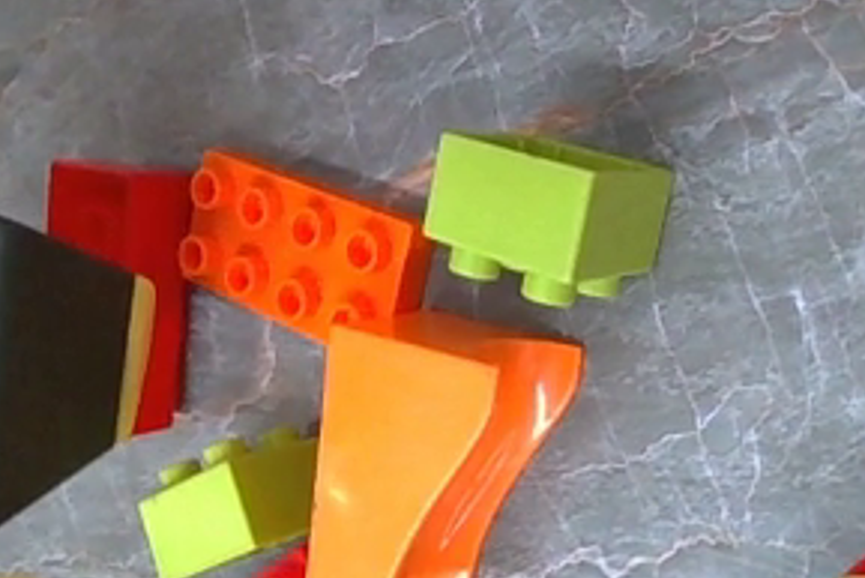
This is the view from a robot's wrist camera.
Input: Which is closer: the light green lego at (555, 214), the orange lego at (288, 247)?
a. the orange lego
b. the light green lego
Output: b. the light green lego
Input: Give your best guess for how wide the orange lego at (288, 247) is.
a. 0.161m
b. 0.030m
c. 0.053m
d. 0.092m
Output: b. 0.030m
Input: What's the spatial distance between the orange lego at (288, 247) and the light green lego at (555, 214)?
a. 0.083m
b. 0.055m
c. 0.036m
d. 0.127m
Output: a. 0.083m
